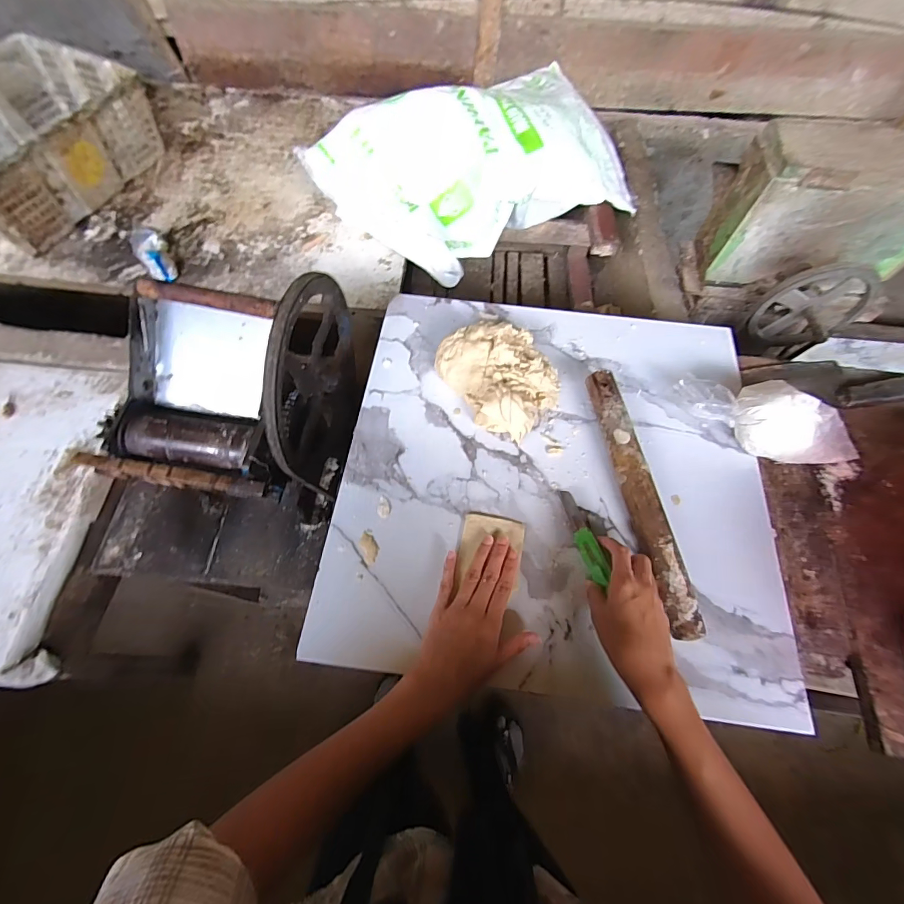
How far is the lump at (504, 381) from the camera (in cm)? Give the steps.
Edges: (459, 328), (537, 425)
Real size ≈ 15.7 cm
Size in the image = sqrt((537 - 459)^2 + (425 - 328)^2) = 124 px
Focal length ≈ 420 px
Distance = focal length * real size / size in the image = 420 * 15.7 / 124 = 53.2 cm
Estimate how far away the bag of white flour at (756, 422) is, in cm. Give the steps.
Edges: (683, 410), (838, 412)
Real size ≈ 18.5 cm
Size in the image = sqrt((838 - 683)^2 + (412 - 410)^2) = 155 px
Distance = focal length * real size / size in the image = 420 * 18.5 / 155 = 50.1 cm
